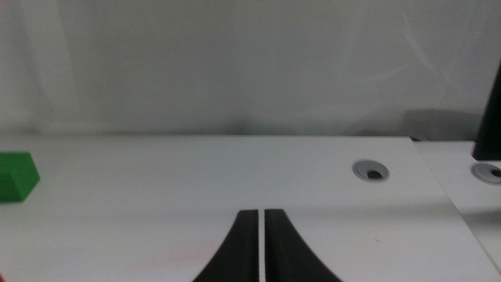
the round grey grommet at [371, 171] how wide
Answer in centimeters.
Approx. 5.7 centimeters.
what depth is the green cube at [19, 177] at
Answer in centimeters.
Approx. 50.0 centimeters.
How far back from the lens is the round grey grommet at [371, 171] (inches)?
Approx. 22.5 inches.
